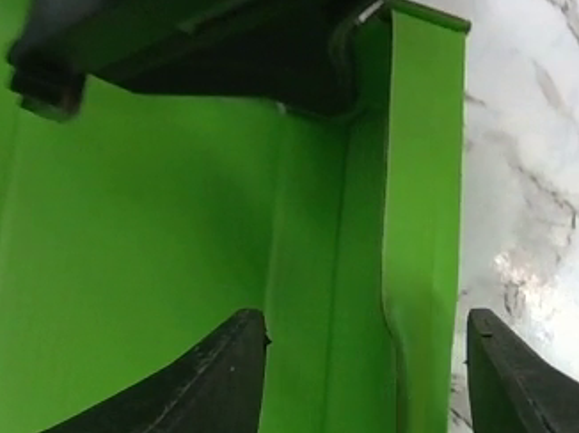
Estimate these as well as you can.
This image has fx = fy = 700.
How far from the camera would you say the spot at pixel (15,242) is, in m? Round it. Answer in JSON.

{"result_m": 0.21}

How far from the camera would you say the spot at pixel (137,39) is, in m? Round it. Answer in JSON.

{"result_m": 0.14}

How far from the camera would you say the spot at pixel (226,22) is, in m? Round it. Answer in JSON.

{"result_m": 0.13}

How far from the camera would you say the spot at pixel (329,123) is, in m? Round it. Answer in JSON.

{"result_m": 0.25}

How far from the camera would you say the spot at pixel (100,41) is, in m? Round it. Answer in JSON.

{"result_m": 0.14}

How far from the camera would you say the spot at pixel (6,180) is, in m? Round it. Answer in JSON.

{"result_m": 0.21}

